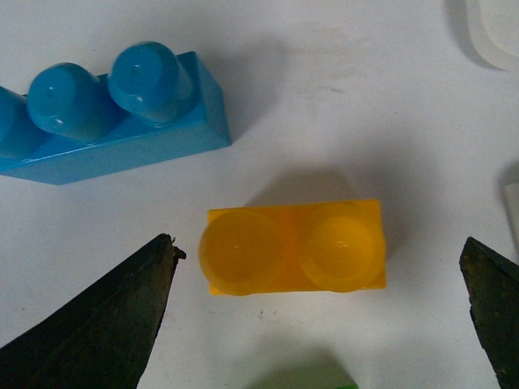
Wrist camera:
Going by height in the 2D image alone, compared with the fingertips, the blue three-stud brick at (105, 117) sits higher.
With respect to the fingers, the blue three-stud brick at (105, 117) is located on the left.
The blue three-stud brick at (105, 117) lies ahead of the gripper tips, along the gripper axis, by 2.0 in.
